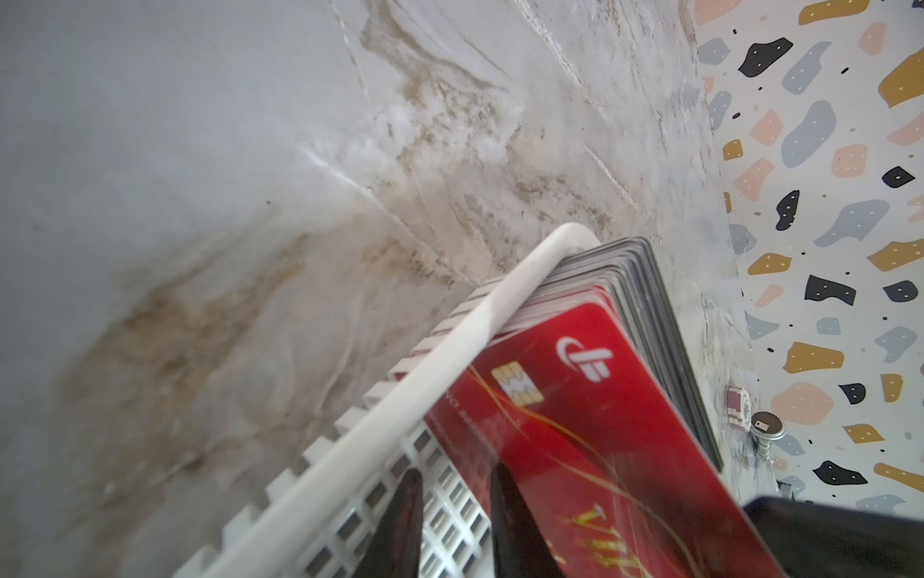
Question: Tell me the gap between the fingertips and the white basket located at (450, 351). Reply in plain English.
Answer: The gap from the gripper tips to the white basket located at (450, 351) is around 0.051 m.

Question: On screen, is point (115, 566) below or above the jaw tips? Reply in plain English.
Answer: Point (115, 566) appears below the jaw tips in the image.

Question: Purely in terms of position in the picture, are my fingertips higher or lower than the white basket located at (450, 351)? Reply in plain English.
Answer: The fingertips are lower in the picture.

